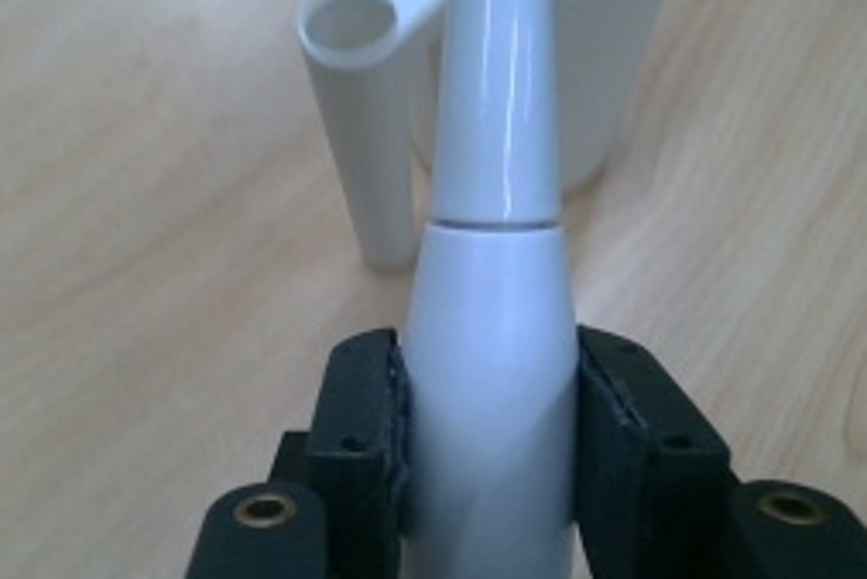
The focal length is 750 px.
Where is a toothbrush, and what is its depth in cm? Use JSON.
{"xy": [491, 320], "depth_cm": 9.0}
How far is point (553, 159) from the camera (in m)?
0.092
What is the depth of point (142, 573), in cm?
20.8
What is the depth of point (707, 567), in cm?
7.7
